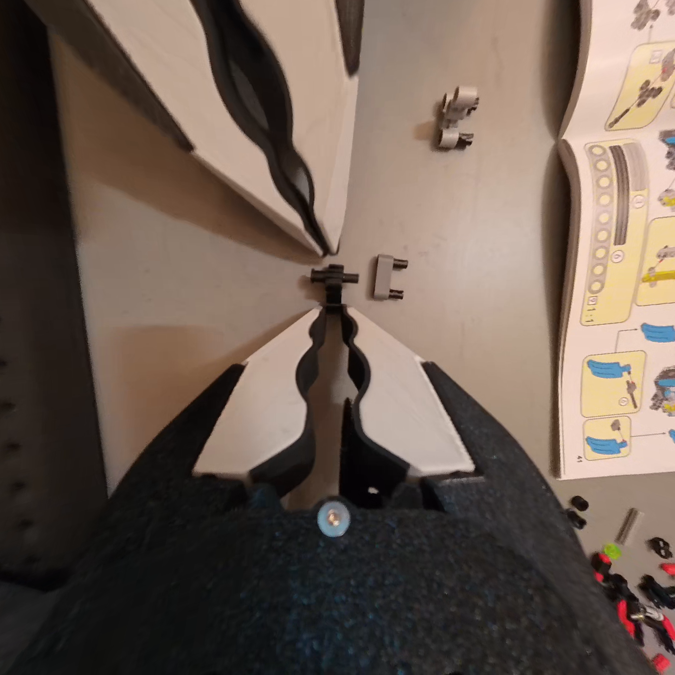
I'd like to know the distance between the surface at (316, 286) and the grey table at (456, 365). I need it in centimeters. A rough figure will do.
Answer:
9
Quick one: the surface at (591, 481) or the small black cross-shaped connector at (333, 281), which is farther out from the camera?
Answer:
surface at (591, 481)
What is the depth value of the grey table at (456, 365)? I need it in centimeters. A rough figure will do.
Answer:
16
Is it the case that the surface at (182, 264) is closer to the camera than the surface at (337, 225)? Return a boolean.
Answer:
false
Figure out the depth difference between the surface at (119, 268) and the closer surface at (480, 482)
I need it in centimeters. A rough figure will do.
Answer:
9
Camera distance of the surface at (316, 286)? I need it in centimeters. A rough figure will do.
Answer:
16
What's the depth to the surface at (403, 114)? I need it in centimeters. A rough figure will do.
Answer:
14
